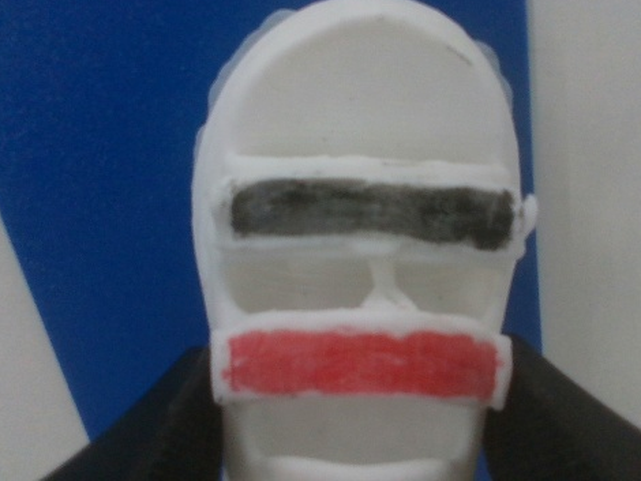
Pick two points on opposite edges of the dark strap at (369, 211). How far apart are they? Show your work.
Actual span ≈ 4.3 cm
Opposite edges: (231, 205), (514, 219)
Span in the image = √((514 − 231)² + (219 − 205)²) = 283 px
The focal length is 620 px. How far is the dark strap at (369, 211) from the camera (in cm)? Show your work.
Distance = focal length × actual span / span in the image = 620 × 4.3 / 283 = 9.4 cm
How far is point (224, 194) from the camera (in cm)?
8.9
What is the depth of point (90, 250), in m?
0.141
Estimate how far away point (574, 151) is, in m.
0.133
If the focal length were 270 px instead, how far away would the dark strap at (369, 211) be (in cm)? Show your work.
Distance = focal length × actual span / span in the image = 270 × 4.3 / 283 = 4.1 cm
